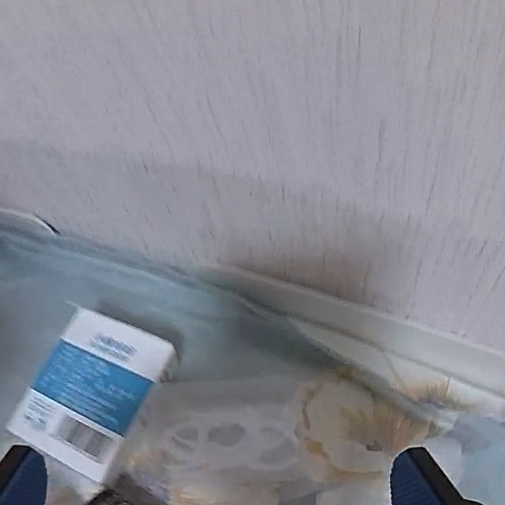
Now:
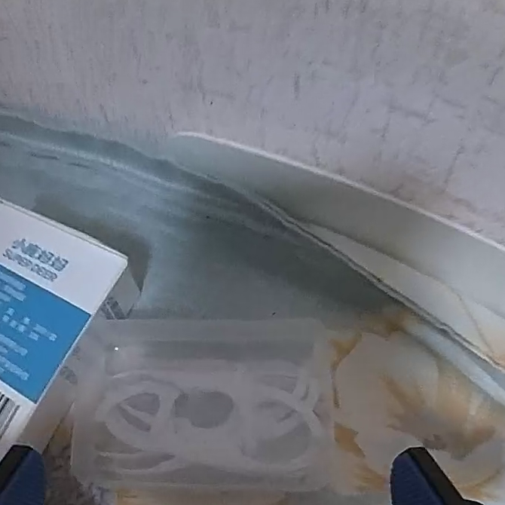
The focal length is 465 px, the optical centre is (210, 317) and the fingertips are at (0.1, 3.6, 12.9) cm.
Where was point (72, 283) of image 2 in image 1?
[140, 362]
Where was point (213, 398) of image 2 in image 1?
[232, 428]
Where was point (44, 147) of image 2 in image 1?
[101, 263]
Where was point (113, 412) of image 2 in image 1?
[169, 441]
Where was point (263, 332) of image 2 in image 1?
[260, 386]
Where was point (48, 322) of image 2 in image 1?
[127, 387]
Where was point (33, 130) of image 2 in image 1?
[93, 252]
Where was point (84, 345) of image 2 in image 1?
[148, 400]
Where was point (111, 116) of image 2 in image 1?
[151, 248]
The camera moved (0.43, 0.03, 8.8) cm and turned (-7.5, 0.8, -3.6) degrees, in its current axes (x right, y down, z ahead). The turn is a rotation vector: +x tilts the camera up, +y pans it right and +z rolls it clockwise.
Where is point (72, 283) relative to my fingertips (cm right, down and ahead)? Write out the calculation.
Same point in image 1: (140, 362)
Lens distortion: too large to triangulate
Depth by eye ≈ 14.1 cm
Right of the camera = (x - centre x) * depth / focal length = (72 - 210) * 14.1 / 465 = -4.2 cm
Down from the camera = (y - centre y) * depth / focal length = (283 - 317) * 14.1 / 465 = -1.0 cm
From the fingertips = (right, down, depth) - fingertips = (-4.2, -1.0, 14.1) - (0.1, 3.6, 12.9) = (-4.3, -4.6, 1.2) cm
Between the fingers? no
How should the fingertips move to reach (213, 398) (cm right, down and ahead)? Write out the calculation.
Same point in image 1: (232, 428)
Lens distortion: too large to triangulate
Depth by eye ≈ 13.9 cm
Right of the camera = (x - centre x) * depth / focal length = (213 - 210) * 13.9 / 465 = 0.1 cm
Down from the camera = (y - centre y) * depth / focal length = (398 - 317) * 13.9 / 465 = 2.4 cm
From the fingertips = (right, down, depth) - fingertips = (0.1, 2.4, 13.9) - (0.1, 3.6, 12.9) = (0.0, -1.2, 1.0) cm
Between the fingers? maybe
